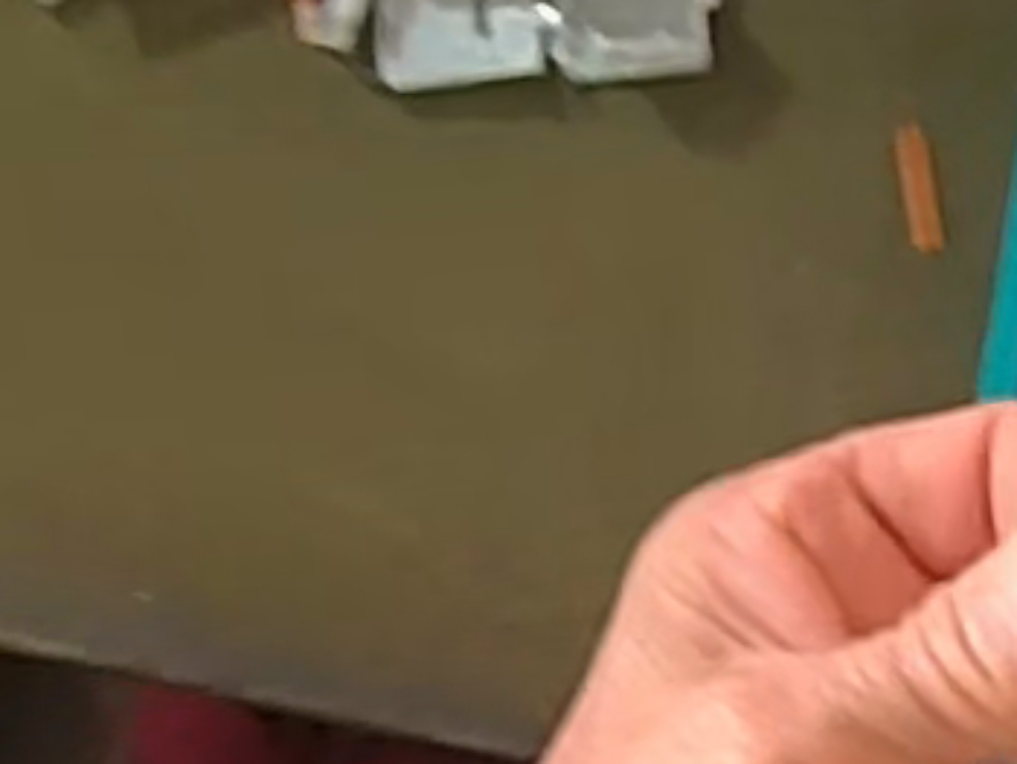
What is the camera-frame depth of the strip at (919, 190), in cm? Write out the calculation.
Edge pixels: (907, 124), (930, 256)
Physical span across the line of sight ≈ 2.3 cm
Span in the image = √((930 − 907)² + (256 − 124)²) = 134 px
Focal length ≈ 1780 px
Depth = focal length × physical span ÷ span in the image = 1780 × 2.3 ÷ 134 = 30.6 cm
